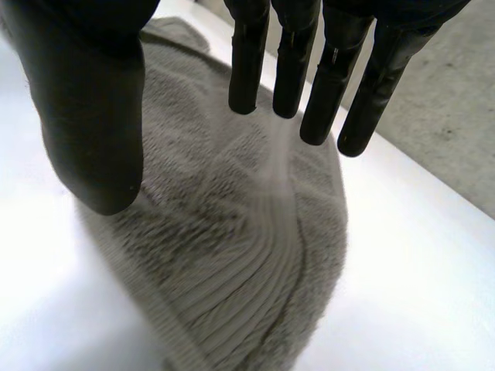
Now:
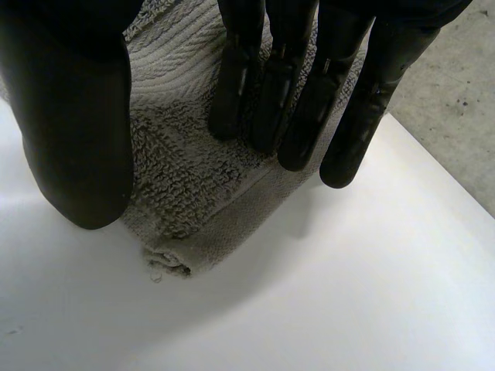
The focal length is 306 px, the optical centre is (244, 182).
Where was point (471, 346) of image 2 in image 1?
[481, 309]
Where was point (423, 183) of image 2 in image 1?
[428, 199]
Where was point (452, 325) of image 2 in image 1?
[465, 298]
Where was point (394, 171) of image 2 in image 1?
[405, 194]
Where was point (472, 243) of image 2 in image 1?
[473, 239]
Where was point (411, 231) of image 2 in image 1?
[426, 237]
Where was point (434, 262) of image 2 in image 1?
[446, 257]
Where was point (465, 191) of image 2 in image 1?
[463, 198]
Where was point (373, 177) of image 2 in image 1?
[392, 202]
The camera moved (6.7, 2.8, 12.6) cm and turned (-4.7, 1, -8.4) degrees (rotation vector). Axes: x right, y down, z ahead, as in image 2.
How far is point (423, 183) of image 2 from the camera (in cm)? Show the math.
Match in image 1: (428, 199)
Lens distortion: small
With the camera's turn undone = (428, 199) rotated by (4.7, -1, 8.4) degrees = (417, 200)
Shift in y = 200 - 183 = 17 px
Pixels from centre = 200 - 182 = 18 px
Depth = (focal length · move down - pixels from centre · move ahead) / shift = (306 · 2.8 - 18 · 12.6) / 17 = (856.8 - 226.8) / 17 = 630 / 17 = 37.1 cm
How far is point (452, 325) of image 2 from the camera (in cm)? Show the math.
Match in image 1: (465, 298)
Lens distortion: small
With the camera's turn undone = (465, 298) rotated by (4.7, -1, 8.4) degrees = (434, 298)
Shift in y = 298 - 325 = -27 px
Pixels from centre = 298 - 182 = 116 px
Depth = (focal length · move down - pixels from centre · move ahead) / shift = (306 · 2.8 - 116 · 12.6) / (-27) = (856.8 - 1461.6) / (-27) = -604.8 / (-27) = 22.4 cm
